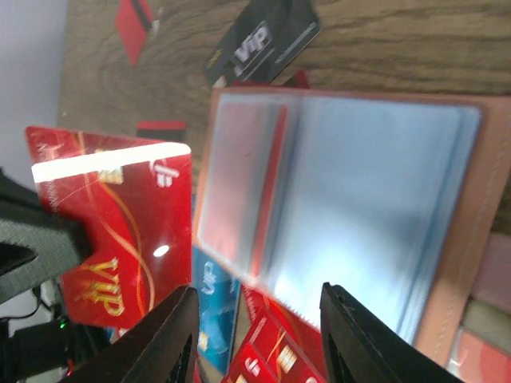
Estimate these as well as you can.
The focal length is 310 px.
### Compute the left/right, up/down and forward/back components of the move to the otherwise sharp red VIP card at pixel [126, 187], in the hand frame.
1.7 in left; 1.2 in up; 0.8 in forward

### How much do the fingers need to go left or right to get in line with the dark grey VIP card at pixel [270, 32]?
0.2 in right

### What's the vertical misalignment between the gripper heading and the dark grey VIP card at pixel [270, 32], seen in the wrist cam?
3.1 in up

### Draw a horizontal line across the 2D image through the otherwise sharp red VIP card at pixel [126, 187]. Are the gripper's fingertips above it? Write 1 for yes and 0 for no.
0

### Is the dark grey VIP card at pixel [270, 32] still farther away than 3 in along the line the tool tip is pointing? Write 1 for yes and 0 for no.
1

